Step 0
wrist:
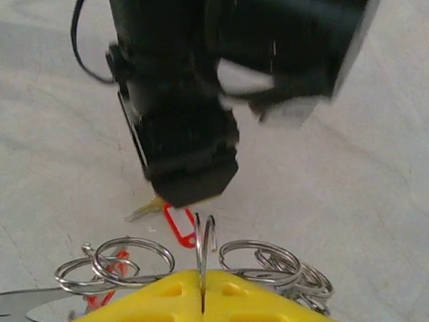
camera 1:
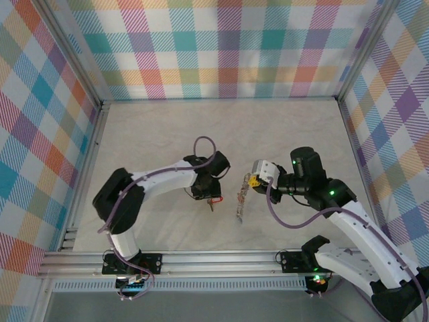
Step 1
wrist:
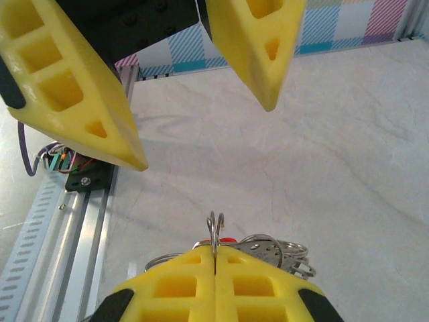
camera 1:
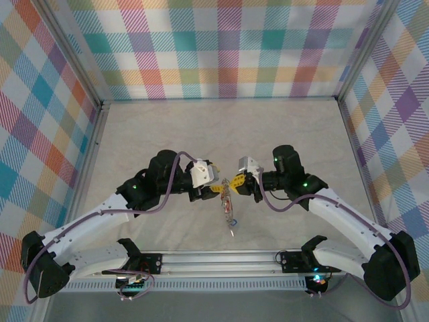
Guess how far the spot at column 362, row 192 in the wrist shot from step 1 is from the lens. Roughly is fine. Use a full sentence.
The scene depth at the spot at column 362, row 192 in the wrist shot from step 1 is 35 cm.
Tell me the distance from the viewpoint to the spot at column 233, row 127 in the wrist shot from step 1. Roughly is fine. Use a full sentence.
From the lens, the spot at column 233, row 127 in the wrist shot from step 1 is about 48 cm away.
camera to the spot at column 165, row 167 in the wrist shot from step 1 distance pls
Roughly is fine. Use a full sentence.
The picture puts the spot at column 165, row 167 in the wrist shot from step 1 at a depth of 42 cm.
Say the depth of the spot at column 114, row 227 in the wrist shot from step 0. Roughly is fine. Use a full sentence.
The camera sees the spot at column 114, row 227 in the wrist shot from step 0 at a depth of 34 cm.
